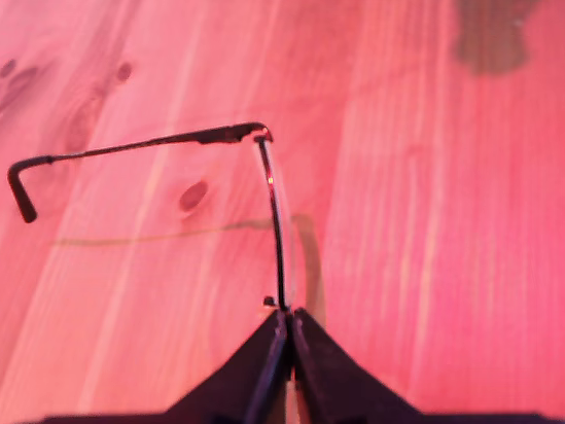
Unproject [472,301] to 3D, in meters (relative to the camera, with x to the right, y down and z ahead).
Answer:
(0.059, 0.028, 0.145)

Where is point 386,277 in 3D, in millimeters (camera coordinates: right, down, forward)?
(35, 22, 158)

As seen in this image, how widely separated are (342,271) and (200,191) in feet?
0.252

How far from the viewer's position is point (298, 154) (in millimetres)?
193

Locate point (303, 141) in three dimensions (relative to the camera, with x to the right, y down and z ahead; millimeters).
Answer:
(9, -29, 195)

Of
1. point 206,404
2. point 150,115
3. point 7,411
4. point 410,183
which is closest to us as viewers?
point 206,404

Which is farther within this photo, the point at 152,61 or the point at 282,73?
the point at 152,61

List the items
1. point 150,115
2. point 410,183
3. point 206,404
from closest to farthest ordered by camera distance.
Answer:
1. point 206,404
2. point 410,183
3. point 150,115

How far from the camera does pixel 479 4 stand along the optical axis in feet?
0.622

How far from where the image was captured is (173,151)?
222 mm

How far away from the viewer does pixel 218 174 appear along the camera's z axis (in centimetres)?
20.6

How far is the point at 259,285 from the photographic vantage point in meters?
0.175

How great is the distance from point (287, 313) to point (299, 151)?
85 mm

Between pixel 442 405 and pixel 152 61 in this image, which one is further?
pixel 152 61

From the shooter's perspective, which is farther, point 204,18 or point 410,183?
point 204,18

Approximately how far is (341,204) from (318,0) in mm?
110

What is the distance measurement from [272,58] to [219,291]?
0.114 metres

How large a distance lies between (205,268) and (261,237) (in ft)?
0.088

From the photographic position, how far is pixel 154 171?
222 millimetres

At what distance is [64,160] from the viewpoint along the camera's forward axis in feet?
0.825

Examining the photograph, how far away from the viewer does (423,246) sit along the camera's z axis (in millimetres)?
158

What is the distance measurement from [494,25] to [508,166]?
0.062 meters

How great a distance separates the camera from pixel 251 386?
88 mm
